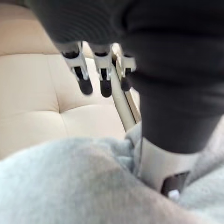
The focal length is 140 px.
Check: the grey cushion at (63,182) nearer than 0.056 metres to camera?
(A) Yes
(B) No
(B)
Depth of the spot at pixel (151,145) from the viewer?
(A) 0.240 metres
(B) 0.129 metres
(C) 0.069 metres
(C)
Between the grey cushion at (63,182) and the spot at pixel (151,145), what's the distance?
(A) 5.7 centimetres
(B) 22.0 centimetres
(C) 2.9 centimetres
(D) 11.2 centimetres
(A)
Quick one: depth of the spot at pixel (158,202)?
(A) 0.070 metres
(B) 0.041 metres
(A)
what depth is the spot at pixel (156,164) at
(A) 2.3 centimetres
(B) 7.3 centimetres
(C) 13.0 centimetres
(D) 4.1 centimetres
(B)
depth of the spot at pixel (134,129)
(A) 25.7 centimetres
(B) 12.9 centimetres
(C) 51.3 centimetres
(B)
